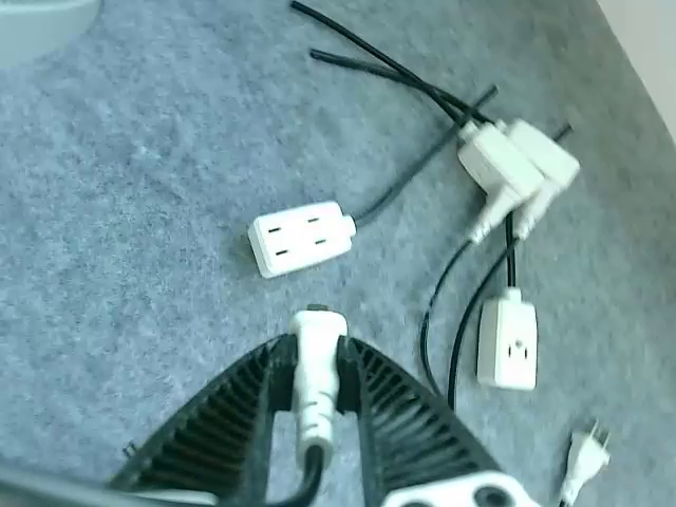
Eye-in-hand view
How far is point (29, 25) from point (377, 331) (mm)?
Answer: 232
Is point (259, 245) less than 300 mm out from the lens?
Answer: Yes
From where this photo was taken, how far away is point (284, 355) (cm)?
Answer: 11.7
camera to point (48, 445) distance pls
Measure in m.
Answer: 0.209
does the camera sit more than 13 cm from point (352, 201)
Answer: Yes
